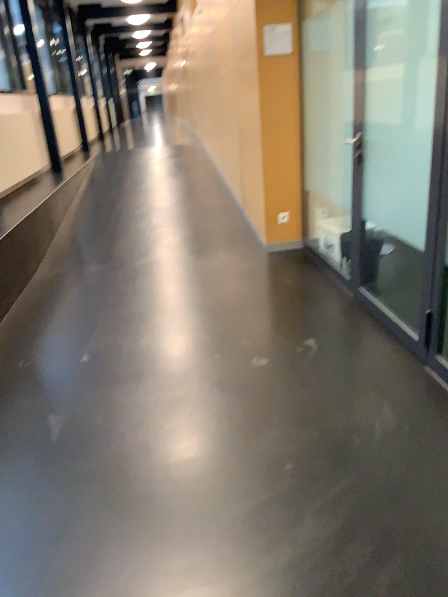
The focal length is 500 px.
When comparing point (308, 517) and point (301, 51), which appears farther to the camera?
point (301, 51)

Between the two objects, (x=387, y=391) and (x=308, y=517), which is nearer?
(x=308, y=517)

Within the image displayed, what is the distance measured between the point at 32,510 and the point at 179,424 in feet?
2.19

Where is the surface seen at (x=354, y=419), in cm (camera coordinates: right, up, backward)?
(56, -55, -212)

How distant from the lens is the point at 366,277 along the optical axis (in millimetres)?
3502

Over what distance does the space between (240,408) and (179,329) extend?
3.21 ft

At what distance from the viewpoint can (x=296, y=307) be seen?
3303 millimetres

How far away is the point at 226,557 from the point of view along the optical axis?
1.52 m

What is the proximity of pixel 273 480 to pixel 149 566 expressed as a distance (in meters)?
0.53

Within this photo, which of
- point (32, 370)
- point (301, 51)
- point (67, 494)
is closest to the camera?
point (67, 494)

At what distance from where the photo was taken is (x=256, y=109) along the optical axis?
394 cm

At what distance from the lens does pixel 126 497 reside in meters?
1.80

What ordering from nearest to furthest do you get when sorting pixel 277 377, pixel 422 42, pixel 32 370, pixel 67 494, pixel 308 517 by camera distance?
pixel 308 517
pixel 67 494
pixel 422 42
pixel 277 377
pixel 32 370

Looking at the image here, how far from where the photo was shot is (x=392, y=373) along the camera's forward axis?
2447mm

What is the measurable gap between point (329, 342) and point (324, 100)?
6.99ft

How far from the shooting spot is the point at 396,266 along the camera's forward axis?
11.7 feet

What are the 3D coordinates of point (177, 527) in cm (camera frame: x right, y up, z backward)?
(-15, -78, -165)

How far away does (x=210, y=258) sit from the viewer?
4402mm

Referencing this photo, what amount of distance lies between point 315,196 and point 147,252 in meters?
1.65

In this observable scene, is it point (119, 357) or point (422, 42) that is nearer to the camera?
point (422, 42)

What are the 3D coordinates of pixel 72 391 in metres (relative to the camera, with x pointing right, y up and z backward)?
(-0.77, -0.51, -2.52)

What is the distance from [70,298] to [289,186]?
201 centimetres

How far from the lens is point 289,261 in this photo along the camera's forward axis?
4.24 m
